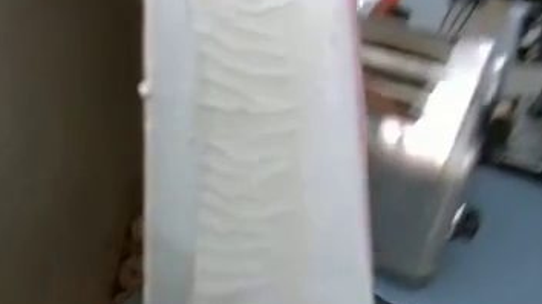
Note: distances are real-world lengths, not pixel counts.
Please determine how far apart the spot at (440, 87) and the spot at (492, 83) are.
2.4in
The spot at (380, 237) and the spot at (483, 171): which is further from the camera?
The spot at (483, 171)
I'd like the distance from the camera to the spot at (440, 87).
21.7in
